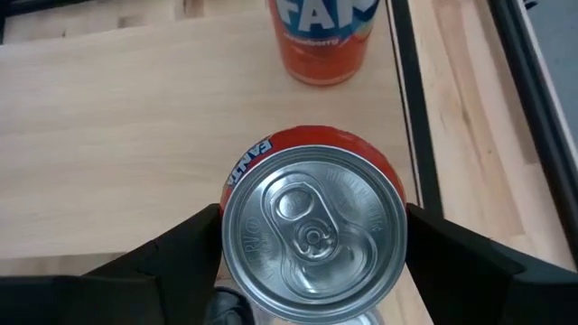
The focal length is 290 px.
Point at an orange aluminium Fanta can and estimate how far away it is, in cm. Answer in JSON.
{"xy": [321, 26], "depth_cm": 16.3}
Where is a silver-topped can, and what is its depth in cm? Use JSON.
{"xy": [313, 199], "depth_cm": 9.2}
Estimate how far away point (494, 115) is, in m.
0.354
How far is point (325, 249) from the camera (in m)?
0.091
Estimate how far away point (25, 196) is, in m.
0.243
